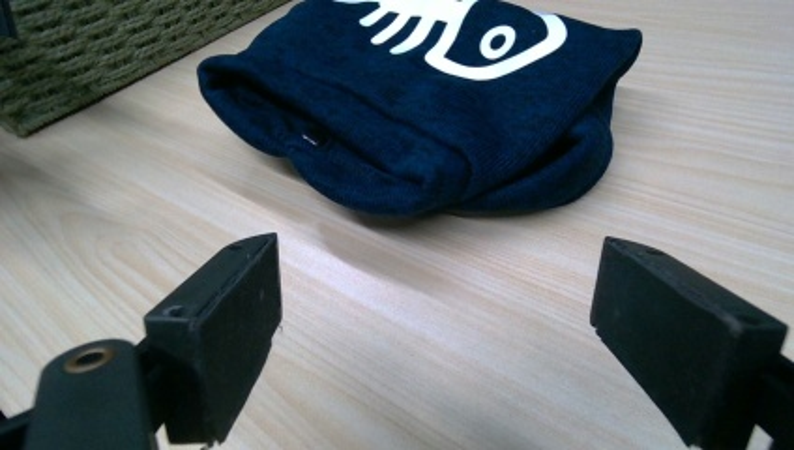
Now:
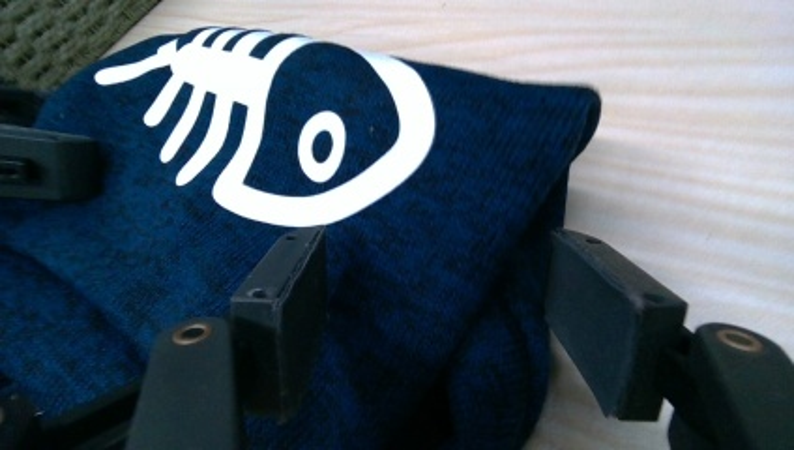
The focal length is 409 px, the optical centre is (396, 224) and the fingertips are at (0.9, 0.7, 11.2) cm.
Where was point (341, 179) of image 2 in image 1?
[510, 55]
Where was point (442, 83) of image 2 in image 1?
[568, 20]
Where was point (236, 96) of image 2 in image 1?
[438, 18]
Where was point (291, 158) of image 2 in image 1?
[475, 47]
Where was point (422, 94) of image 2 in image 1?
[559, 21]
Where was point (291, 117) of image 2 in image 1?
[478, 27]
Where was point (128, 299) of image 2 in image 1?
[384, 92]
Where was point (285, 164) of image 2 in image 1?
[471, 50]
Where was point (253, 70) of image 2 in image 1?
[453, 6]
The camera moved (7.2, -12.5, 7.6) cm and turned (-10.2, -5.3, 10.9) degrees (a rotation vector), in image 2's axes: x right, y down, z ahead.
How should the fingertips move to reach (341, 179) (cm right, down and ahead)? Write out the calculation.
In image 1: (510, 55)
Lens distortion: small
With the camera's turn undone = (510, 55) rotated by (10.2, 5.3, -10.9) degrees = (520, -70)
Disparity in y = -70 - 179 = -249 px
Pixels from centre = -70 - 224 = -294 px
Depth = (focal length · move down - pixels from centre · move ahead) / disparity = (409 · (-12.5) - (-294) · 7.6) / (-249) = (-5112.5 - (-2234.4)) / (-249) = -2878.1 / (-249) = 11.6 cm
Right of the camera = (x - centre x) · depth / focal length = (341 - 396) · 11.6 / 409 = -1.6 cm
Down from the camera = (y - centre y) · depth / focal length = (179 - 224) · 11.6 / 409 = -1.3 cm
Offset = (right, down, depth) - fingertips = (-1.6, -1.3, 11.6) - (0.9, 0.7, 11.2) = (-2.5, -2.0, 0.4) cm
Between the fingers? maybe
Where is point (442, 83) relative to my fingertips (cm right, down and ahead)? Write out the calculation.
In image 1: (568, 20)
Lens distortion: small
With the camera's turn undone = (568, 20) rotated by (10.2, 5.3, -10.9) degrees = (582, -133)
Disparity in y = -133 - 83 = -216 px
Pixels from centre = -133 - 224 = -357 px
Depth = (focal length · move down - pixels from centre · move ahead) / disparity = (409 · (-12.5) - (-357) · 7.6) / (-216) = (-5112.5 - (-2713.2)) / (-216) = -2399.3 / (-216) = 11.1 cm
Right of the camera = (x - centre x) · depth / focal length = (442 - 396) · 11.1 / 409 = 1.2 cm
Down from the camera = (y - centre y) · depth / focal length = (83 - 224) · 11.1 / 409 = -3.8 cm
Offset = (right, down, depth) - fingertips = (1.2, -3.8, 11.1) - (0.9, 0.7, 11.2) = (0.3, -4.5, -0.1) cm
Between the fingers? no
